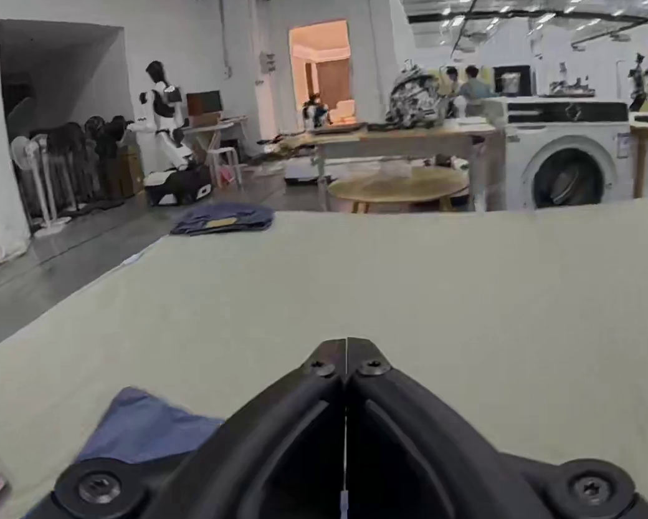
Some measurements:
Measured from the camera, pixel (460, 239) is 764 mm away.
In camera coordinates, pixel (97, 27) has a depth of 3296 mm.
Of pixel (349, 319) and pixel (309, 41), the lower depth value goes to pixel (349, 319).
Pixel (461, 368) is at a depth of 418 mm.
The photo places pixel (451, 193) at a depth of 1544 mm.
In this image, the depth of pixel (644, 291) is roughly 443 mm.
